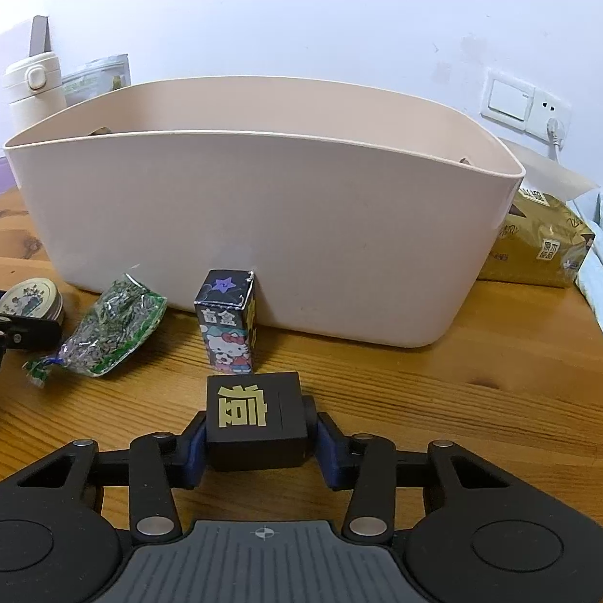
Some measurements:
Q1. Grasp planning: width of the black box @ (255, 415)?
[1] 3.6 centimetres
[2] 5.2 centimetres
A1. 1

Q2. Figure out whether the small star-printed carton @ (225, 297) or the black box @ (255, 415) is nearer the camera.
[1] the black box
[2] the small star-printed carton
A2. 1

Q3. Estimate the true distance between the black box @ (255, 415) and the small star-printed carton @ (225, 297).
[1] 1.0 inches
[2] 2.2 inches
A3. 2

